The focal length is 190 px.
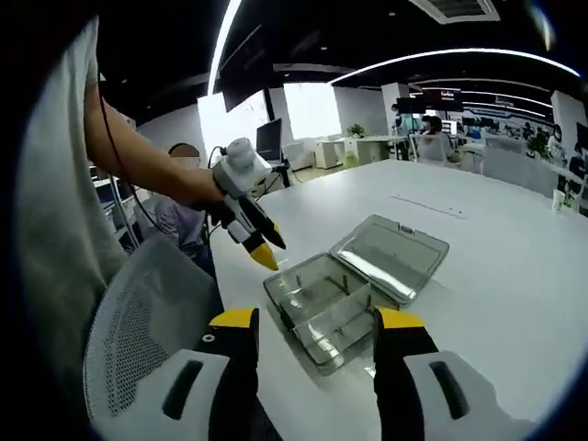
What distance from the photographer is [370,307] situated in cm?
24.5

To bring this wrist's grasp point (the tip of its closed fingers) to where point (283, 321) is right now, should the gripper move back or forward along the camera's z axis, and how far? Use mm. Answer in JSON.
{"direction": "forward", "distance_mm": 98}

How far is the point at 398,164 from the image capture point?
1063 mm

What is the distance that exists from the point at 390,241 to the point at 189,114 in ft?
13.886

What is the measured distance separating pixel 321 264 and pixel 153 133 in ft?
14.166

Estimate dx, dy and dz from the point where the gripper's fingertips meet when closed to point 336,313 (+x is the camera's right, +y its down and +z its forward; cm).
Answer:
(2.2, 5.5, 9.0)

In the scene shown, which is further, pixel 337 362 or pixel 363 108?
pixel 363 108

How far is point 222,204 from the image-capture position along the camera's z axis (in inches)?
10.22

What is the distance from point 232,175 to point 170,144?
403.3 centimetres

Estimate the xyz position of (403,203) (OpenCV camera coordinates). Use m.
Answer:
(0.294, -0.063, 0.551)

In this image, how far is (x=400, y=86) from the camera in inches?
160.95

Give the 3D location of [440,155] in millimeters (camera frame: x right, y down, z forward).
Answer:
(1375, -712, 1601)

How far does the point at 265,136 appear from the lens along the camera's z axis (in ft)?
3.267

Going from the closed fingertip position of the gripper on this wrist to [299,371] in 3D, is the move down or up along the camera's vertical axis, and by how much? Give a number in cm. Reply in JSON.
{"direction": "down", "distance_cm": 12.2}

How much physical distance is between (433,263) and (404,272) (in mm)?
44

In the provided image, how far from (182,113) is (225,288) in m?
4.134

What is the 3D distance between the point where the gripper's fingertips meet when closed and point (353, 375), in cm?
12.9

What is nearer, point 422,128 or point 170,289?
point 170,289

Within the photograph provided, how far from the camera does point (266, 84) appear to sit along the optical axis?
0.659 meters

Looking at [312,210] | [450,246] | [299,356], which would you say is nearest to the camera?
[299,356]

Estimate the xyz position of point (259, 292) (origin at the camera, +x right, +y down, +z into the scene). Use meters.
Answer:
(-0.088, 0.123, 0.321)

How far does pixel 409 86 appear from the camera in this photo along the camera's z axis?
4.126 meters

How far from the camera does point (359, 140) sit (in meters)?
3.501

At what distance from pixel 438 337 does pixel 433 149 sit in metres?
2.094

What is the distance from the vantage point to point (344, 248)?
32.9cm

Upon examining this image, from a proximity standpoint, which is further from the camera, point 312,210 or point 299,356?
point 312,210

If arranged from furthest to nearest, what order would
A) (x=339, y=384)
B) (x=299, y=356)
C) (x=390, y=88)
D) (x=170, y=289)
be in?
(x=390, y=88), (x=170, y=289), (x=299, y=356), (x=339, y=384)
